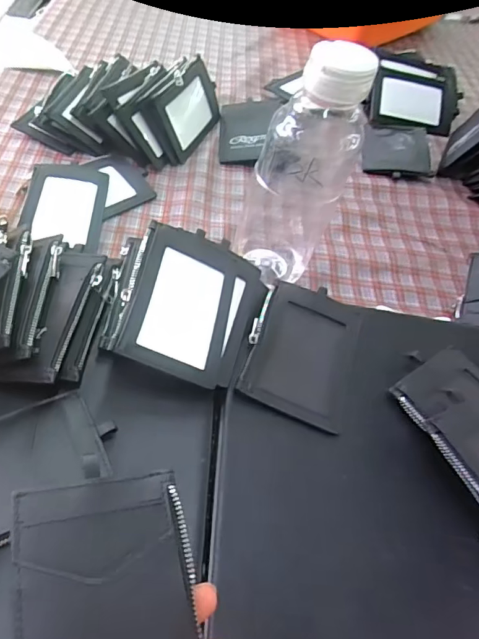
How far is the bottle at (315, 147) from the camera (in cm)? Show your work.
Edge pixels: (352, 41), (265, 281)
Physical span ≈ 19.6 cm
Span in pixels = sqrt((352 - 265)^2 + (281 - 41)^2) = 255 px
Focal length ≈ 450 px
Distance = focal length * physical span / span in pixels = 450 * 19.6 / 255 = 34.6 cm
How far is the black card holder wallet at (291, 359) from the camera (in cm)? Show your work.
Edge pixels: (330, 297), (284, 415)
Physical span ≈ 9.3 cm
Span in pixels = sqrt((330 - 284)^2 + (415 - 297)^2) = 127 px
Distance = focal length * physical span / span in pixels = 450 * 9.3 / 127 = 33.0 cm
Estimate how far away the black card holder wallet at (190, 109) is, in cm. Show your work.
Edge pixels: (198, 54), (174, 164)
Physical span ≈ 12.4 cm
Span in pixels = sqrt((198 - 174)^2 + (164 - 54)^2) = 113 px
Distance = focal length * physical span / span in pixels = 450 * 12.4 / 113 = 49.4 cm
